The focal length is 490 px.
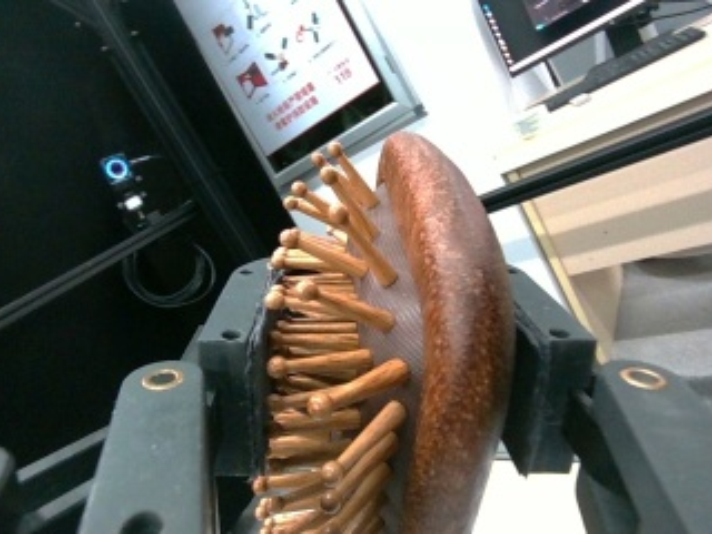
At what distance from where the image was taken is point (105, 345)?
4.142 feet

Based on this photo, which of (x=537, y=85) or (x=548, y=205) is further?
(x=537, y=85)

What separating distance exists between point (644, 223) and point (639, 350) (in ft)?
1.42

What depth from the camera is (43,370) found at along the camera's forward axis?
3.722ft

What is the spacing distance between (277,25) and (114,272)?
83.5 cm

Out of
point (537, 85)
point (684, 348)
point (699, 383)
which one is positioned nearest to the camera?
point (699, 383)

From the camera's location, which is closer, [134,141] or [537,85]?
[134,141]

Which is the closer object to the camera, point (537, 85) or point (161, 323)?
point (161, 323)

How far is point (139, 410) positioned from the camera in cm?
6.4

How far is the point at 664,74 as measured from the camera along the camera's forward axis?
1.09 m

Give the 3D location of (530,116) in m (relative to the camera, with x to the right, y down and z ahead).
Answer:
(0.431, -0.372, 1.214)

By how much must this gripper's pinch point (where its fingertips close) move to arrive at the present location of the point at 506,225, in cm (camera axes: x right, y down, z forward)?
(41.6, -12.2, 126.4)

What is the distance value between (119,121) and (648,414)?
60.84 inches

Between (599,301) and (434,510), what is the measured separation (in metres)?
1.65

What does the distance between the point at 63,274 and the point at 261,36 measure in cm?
86.5

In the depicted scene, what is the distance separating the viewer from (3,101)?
1.16m

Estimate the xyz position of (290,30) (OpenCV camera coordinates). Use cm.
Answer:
(-18.6, -66.9, 135.3)

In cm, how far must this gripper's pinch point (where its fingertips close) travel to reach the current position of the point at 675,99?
113.4

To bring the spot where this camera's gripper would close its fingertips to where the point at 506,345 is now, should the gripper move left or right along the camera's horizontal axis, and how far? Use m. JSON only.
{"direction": "right", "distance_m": 0.019}

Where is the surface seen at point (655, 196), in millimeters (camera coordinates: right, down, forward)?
(717, -168, 1190)

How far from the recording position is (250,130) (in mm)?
1595

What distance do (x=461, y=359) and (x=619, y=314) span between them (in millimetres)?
1805

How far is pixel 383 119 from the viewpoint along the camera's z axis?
136.4 cm

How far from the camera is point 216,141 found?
4.750ft

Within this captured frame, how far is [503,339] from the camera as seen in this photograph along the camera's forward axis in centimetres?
7.2

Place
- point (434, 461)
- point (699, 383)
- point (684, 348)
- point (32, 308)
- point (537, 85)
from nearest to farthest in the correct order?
point (434, 461)
point (32, 308)
point (699, 383)
point (684, 348)
point (537, 85)

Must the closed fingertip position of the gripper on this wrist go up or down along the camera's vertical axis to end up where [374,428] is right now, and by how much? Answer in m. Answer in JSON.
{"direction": "down", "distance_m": 0.020}
